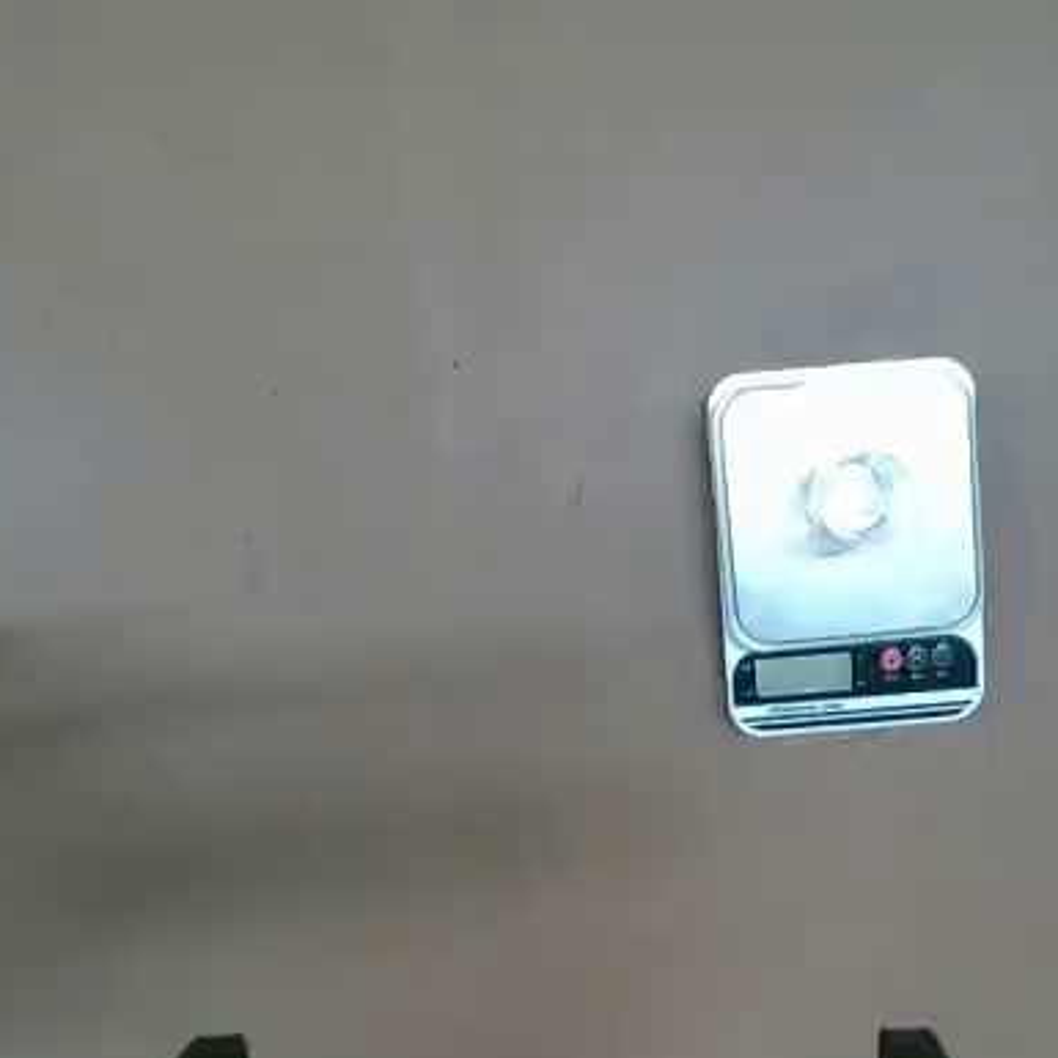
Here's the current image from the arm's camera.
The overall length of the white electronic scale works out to 20.3 centimetres.
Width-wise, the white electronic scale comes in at 14.1 centimetres.
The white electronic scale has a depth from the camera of 60.8 centimetres.
